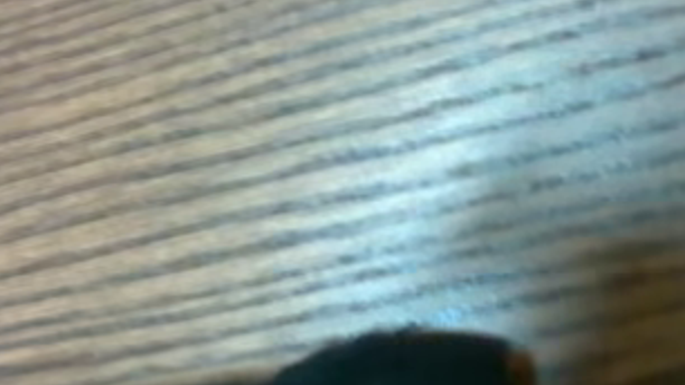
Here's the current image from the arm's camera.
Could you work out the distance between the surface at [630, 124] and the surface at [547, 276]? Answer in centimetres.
2.5

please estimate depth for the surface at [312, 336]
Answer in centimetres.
11.0

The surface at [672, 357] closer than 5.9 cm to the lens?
no

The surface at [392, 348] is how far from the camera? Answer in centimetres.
10.6

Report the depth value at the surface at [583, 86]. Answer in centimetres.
10.3

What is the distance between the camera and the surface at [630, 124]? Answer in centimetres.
10.0

